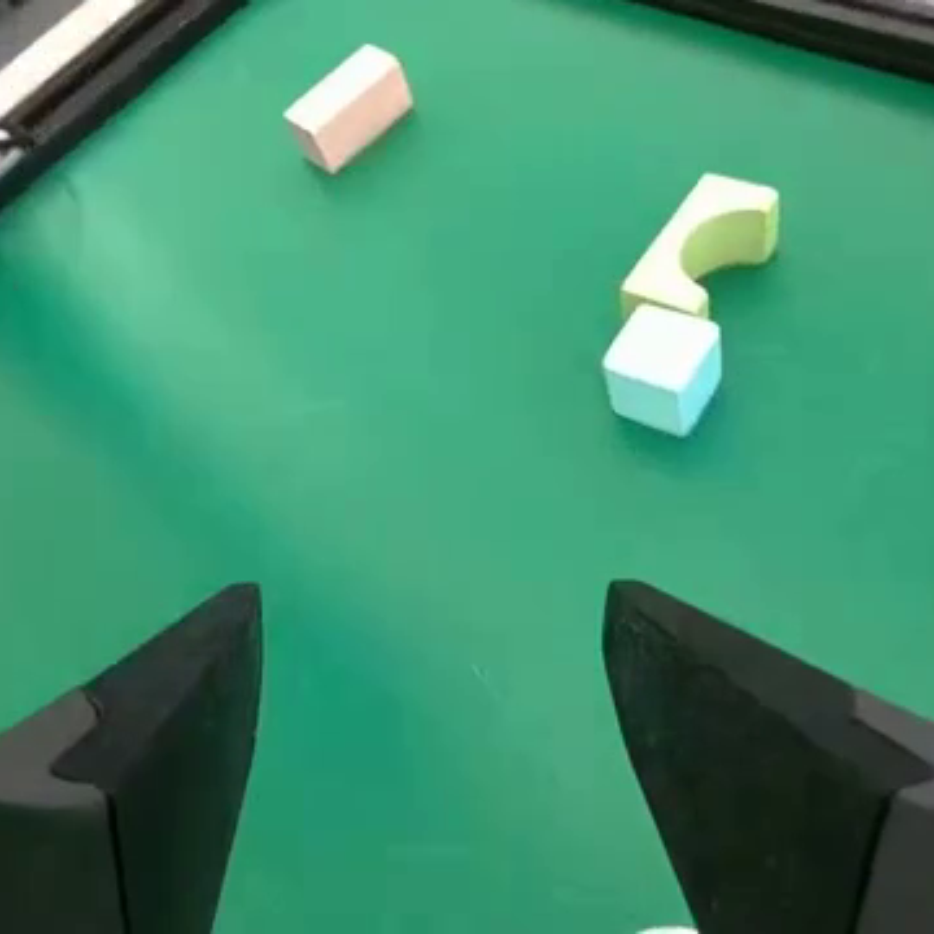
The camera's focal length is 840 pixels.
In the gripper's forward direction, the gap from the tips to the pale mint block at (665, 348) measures 7 in.
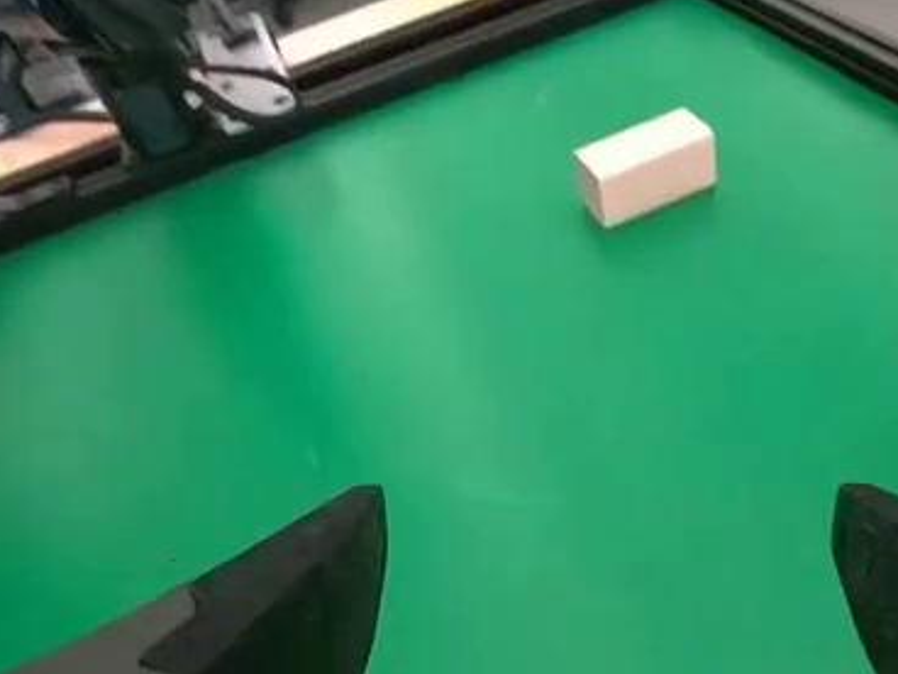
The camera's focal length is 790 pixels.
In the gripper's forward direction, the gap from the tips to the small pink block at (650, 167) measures 11 in.
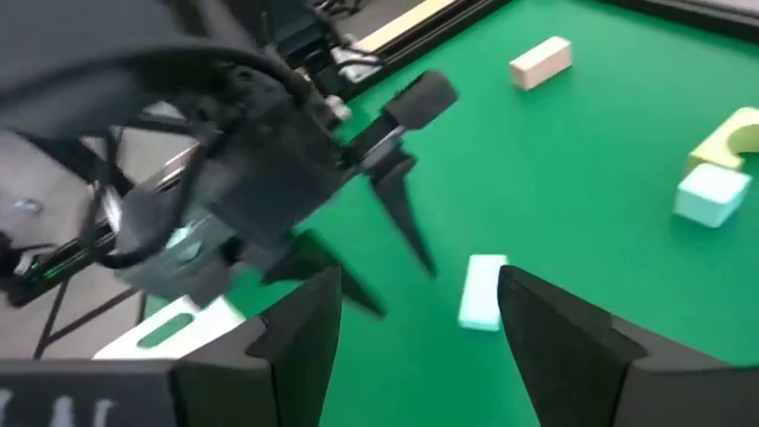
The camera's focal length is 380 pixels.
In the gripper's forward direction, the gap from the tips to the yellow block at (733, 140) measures 8 in.
